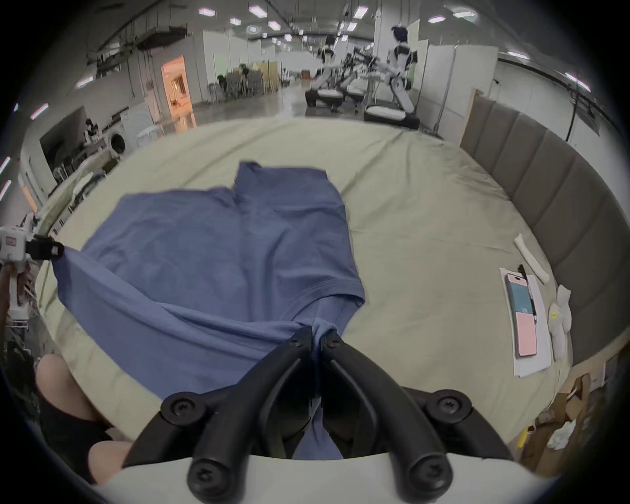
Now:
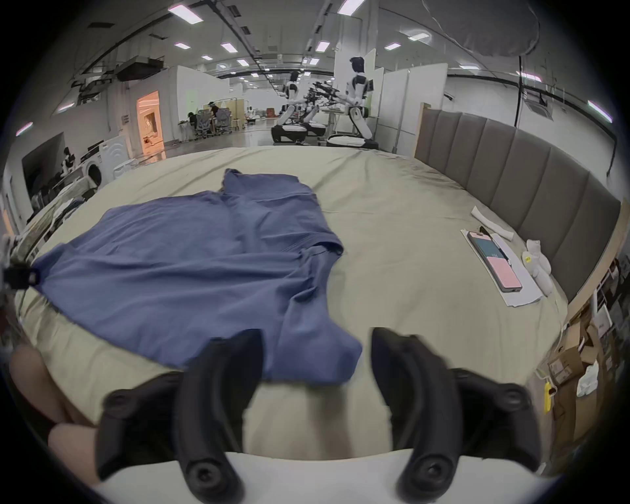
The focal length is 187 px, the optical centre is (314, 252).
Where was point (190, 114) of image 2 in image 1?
[219, 77]
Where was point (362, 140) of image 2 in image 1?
[403, 113]
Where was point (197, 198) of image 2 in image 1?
[209, 195]
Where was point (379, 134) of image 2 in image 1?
[421, 107]
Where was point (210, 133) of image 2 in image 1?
[241, 94]
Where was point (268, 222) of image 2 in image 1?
[284, 247]
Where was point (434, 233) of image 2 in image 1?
[471, 273]
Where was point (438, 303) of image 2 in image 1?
[447, 375]
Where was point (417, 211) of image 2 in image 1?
[458, 236]
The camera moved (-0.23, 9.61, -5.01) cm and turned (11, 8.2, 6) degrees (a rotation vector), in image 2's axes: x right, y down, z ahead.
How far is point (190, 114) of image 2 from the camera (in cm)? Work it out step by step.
Same point in image 1: (219, 77)
Lens distortion: too large to triangulate
Estimated depth ≈ 447.4 cm
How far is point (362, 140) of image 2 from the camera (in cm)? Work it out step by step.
Same point in image 1: (403, 113)
Lens distortion: too large to triangulate
Estimated depth ≈ 221.2 cm
